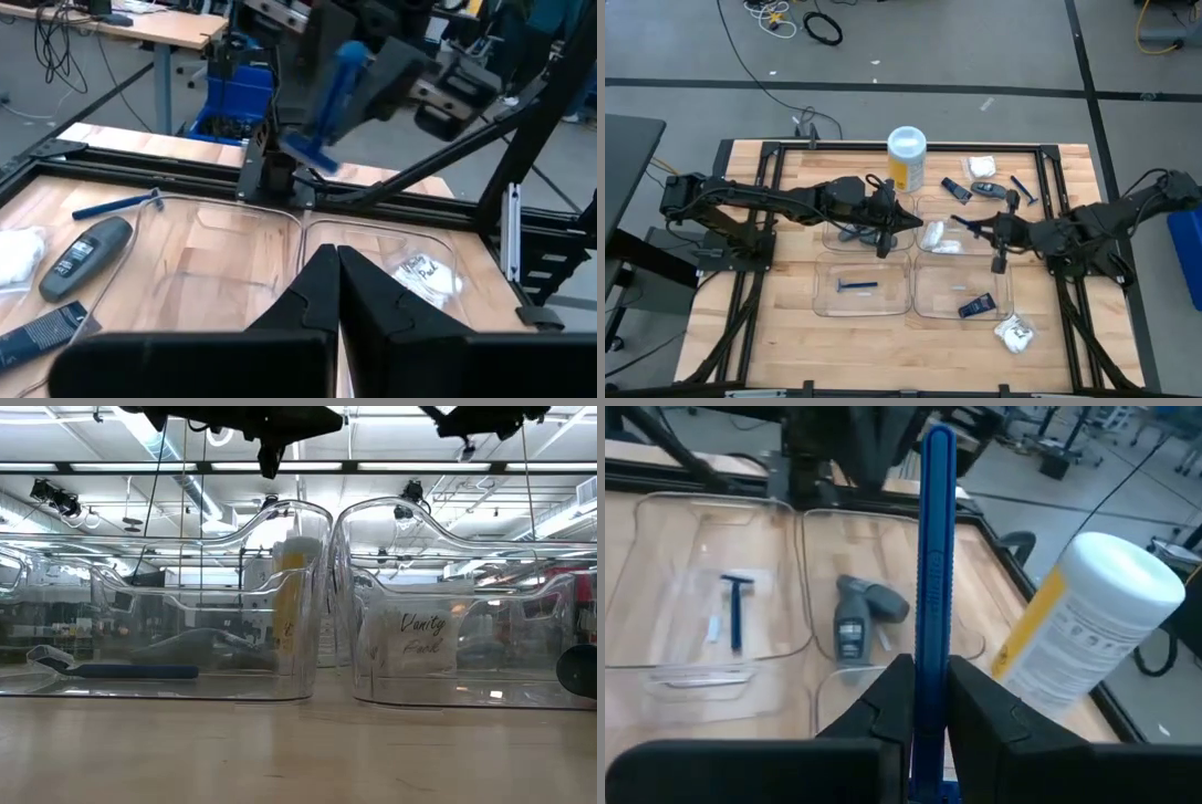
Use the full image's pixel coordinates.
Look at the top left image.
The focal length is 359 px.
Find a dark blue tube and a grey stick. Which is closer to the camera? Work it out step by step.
Dark blue tube: at (17, 340), depth ≈ 31.6 cm
Grey stick: at (82, 257), depth ≈ 39.2 cm
Depths: 31.6 < 39.2
Closer: dark blue tube
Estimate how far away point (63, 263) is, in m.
0.385
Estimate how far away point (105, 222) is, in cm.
43.1
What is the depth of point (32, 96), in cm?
252.6
